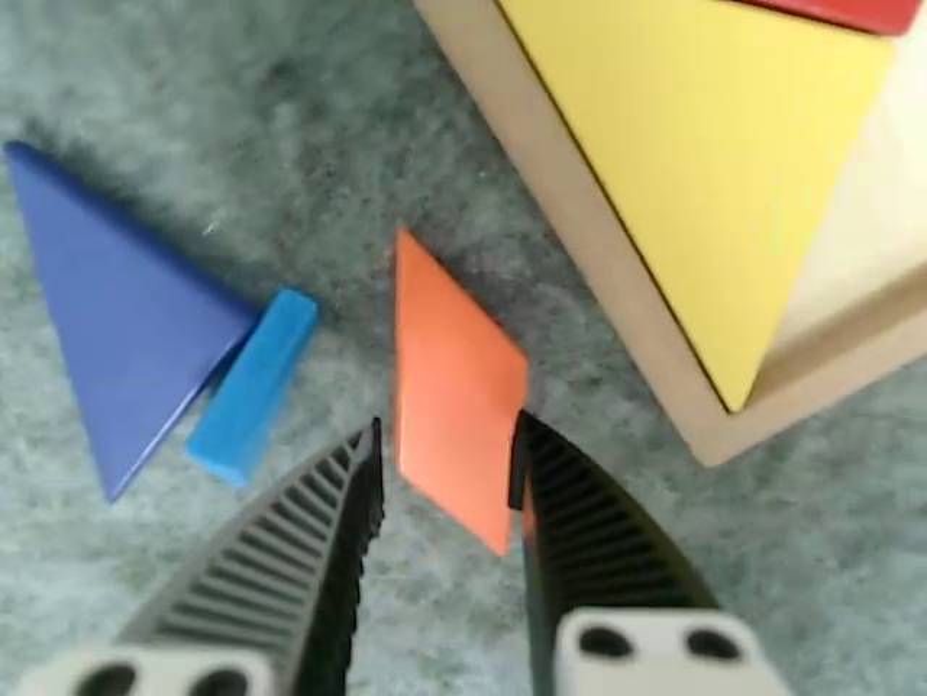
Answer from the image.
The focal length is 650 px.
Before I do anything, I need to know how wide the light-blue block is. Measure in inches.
0.5 inches.
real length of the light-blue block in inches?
1.4 inches.
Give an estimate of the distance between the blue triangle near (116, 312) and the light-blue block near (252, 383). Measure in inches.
1.1 inches.
